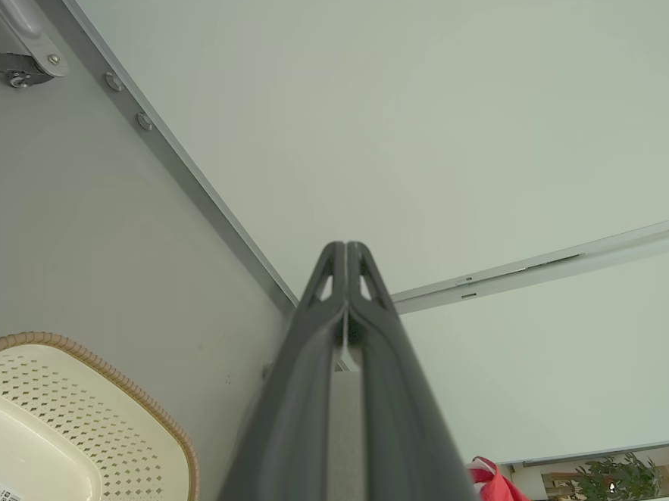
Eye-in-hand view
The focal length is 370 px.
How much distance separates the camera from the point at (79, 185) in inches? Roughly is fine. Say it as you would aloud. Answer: Twenty-two inches
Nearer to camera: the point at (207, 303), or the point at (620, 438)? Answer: The point at (207, 303)
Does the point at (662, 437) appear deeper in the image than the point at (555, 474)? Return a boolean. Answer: False
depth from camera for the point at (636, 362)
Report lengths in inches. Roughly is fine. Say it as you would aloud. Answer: Thirty-seven inches
